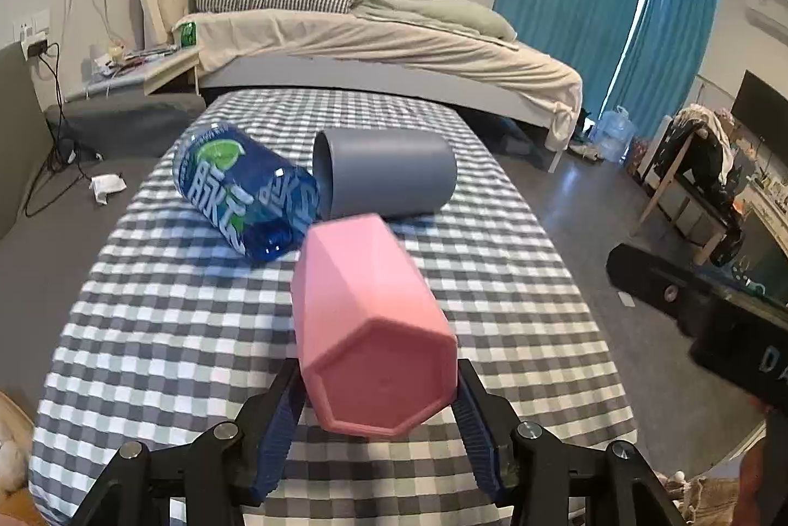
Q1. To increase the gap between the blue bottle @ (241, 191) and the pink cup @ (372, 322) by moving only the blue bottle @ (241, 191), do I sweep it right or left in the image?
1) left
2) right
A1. 1

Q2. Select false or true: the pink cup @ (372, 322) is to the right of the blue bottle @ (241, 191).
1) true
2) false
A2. 1

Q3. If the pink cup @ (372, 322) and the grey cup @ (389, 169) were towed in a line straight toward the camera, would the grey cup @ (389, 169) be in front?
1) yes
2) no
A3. 2

